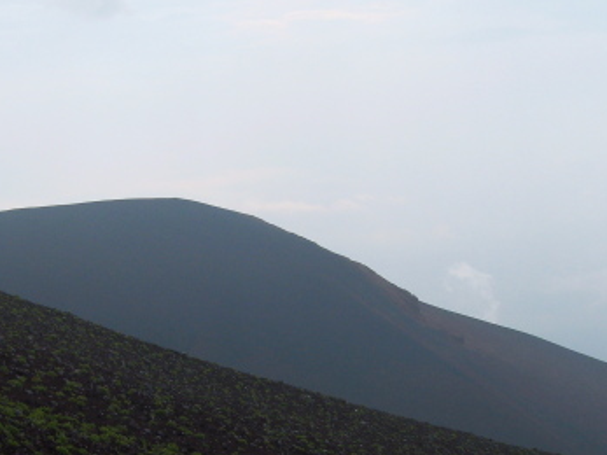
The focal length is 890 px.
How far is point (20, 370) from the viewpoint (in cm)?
4386

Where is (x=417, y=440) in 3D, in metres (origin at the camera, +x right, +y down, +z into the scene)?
(8.20, 15.45, 63.95)

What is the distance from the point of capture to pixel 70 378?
46.4 metres

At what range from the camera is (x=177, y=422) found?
45291mm

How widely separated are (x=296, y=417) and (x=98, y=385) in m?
16.7

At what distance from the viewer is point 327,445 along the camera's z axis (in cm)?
5242

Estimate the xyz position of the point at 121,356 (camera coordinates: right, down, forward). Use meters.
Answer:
(-12.69, 9.00, 60.65)

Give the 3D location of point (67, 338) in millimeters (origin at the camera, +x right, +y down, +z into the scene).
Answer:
(-16293, 7691, 59834)

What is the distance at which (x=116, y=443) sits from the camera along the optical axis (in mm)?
36360

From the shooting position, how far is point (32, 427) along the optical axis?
33562 millimetres

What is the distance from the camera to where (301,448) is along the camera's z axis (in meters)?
49.3

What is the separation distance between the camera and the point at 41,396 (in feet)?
132

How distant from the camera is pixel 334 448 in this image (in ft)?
171
